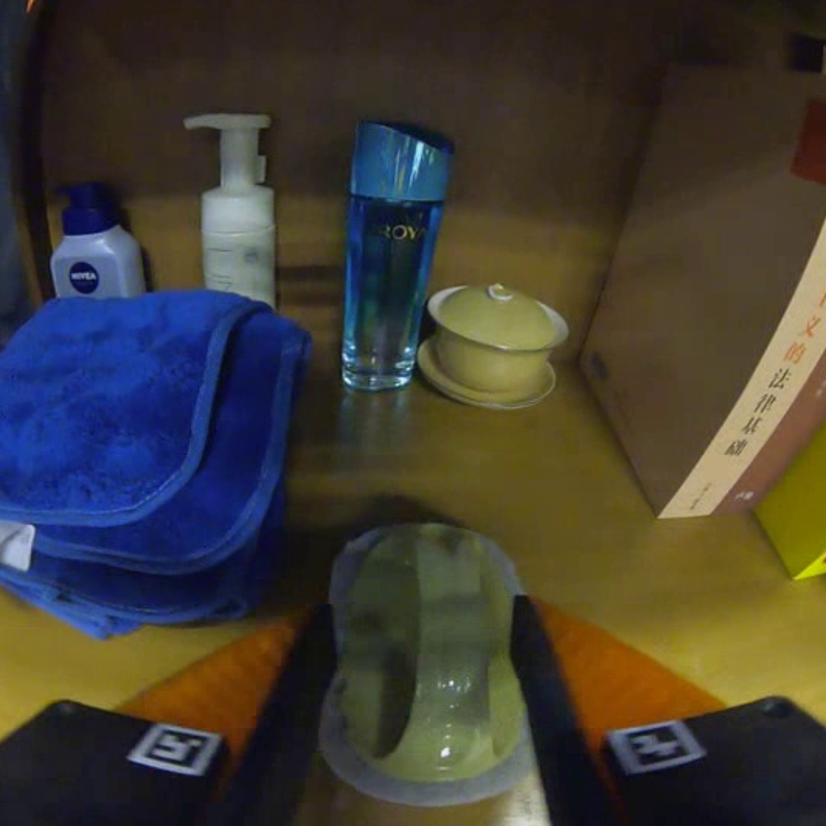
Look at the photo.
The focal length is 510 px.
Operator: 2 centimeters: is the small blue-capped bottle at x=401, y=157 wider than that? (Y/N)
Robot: Y
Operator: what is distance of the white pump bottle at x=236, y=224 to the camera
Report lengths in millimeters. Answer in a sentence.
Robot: The white pump bottle at x=236, y=224 appears at a camera distance of 272 millimeters.
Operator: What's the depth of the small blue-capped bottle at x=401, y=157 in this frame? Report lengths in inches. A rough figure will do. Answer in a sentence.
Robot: From the viewpoint of this photo, the small blue-capped bottle at x=401, y=157 is 9 inches away.
